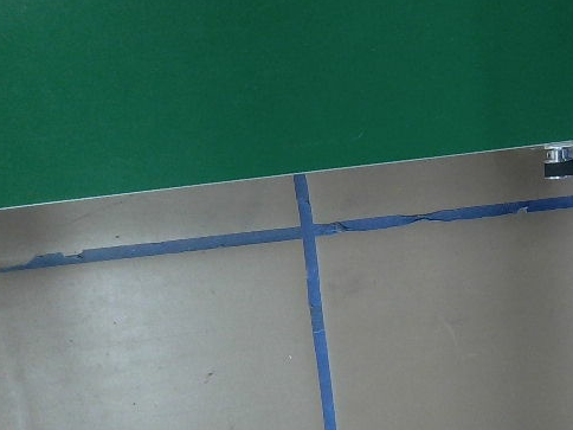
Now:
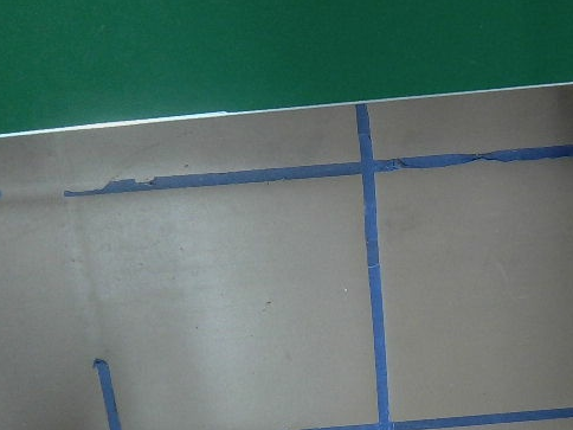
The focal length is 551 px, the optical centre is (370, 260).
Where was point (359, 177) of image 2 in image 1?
[299, 241]
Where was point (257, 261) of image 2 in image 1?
[196, 331]
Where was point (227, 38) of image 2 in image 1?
[151, 113]
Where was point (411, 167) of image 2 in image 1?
[352, 230]
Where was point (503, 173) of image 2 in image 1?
[446, 233]
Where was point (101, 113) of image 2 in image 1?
[17, 193]
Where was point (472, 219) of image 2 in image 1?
[417, 280]
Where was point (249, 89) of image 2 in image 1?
[176, 164]
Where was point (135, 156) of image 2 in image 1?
[62, 229]
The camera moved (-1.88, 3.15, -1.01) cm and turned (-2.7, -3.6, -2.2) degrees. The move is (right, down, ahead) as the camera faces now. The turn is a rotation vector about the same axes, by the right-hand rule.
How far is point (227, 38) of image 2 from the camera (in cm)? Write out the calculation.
Same point in image 1: (151, 113)
Lens distortion: small
Corrected for the turn = (151, 113) rotated by (2.7, 3.6, 2.2) degrees = (194, 81)
Shift in y = 81 − 38 = 43 px
Pixels from centre = 81 − 260 = -179 px
Depth = (focal length × move down − pixels from centre × move ahead) ÷ shift = (551 × 3.15 − (-179) × (-1.01)) ÷ 43 = (1735.65 − 180.79) ÷ 43 = 1554.86 ÷ 43 = 36.2 cm
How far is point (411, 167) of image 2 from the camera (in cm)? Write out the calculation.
Same point in image 1: (352, 230)
Lens distortion: small
Corrected for the turn = (352, 230) rotated by (2.7, 3.6, 2.2) degrees = (388, 204)
Shift in y = 204 − 167 = 37 px
Pixels from centre = 204 − 260 = -56 px
Depth = (focal length × move down − pixels from centre × move ahead) ÷ shift = (551 × 3.15 − (-56) × (-1.01)) ÷ 37 = (1735.65 − 56.56) ÷ 37 = 1679.09 ÷ 37 = 45.4 cm
